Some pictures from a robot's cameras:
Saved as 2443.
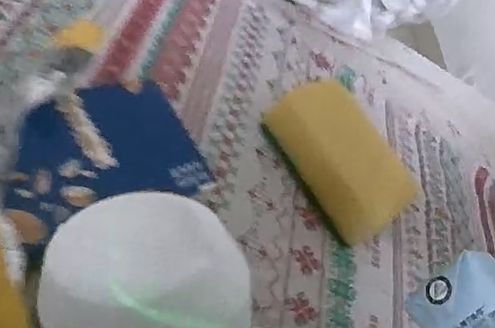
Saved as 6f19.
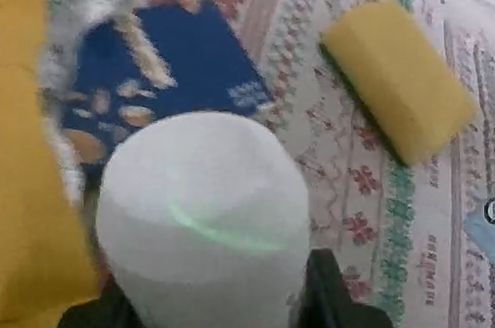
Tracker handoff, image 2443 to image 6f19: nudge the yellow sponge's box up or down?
Up.

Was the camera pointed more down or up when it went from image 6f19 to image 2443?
Up.

